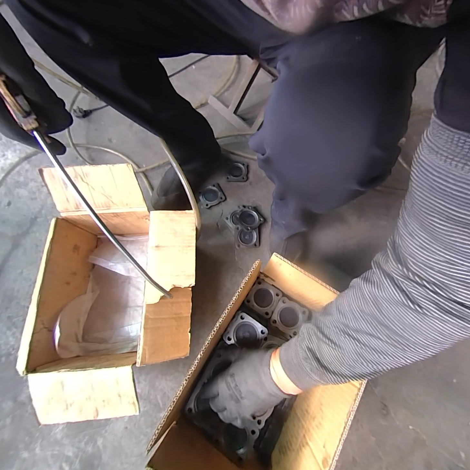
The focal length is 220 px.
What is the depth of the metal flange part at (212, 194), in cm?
68.0
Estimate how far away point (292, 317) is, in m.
0.492
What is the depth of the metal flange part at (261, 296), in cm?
51.1
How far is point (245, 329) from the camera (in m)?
0.452
